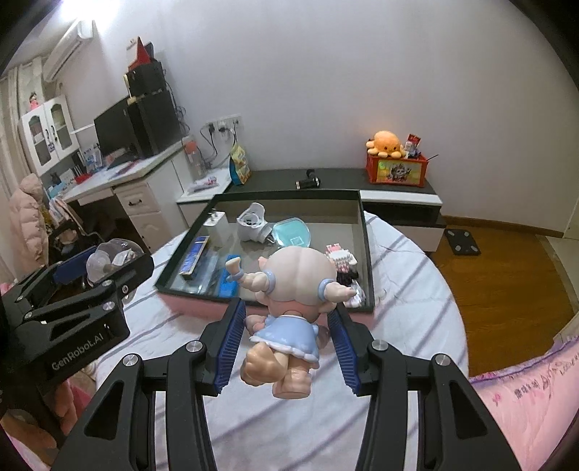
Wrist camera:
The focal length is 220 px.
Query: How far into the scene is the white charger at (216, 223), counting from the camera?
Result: Depth: 36.0 cm.
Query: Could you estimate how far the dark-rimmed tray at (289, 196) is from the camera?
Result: Somewhere near 40.2 cm.
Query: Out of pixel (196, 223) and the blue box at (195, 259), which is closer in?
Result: I'd say the blue box at (195, 259).
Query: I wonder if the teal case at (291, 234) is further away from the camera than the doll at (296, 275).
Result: Yes
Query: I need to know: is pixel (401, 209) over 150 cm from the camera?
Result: No
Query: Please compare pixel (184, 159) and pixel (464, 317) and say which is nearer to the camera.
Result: pixel (464, 317)
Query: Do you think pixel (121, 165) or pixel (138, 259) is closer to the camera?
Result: Going with pixel (138, 259).
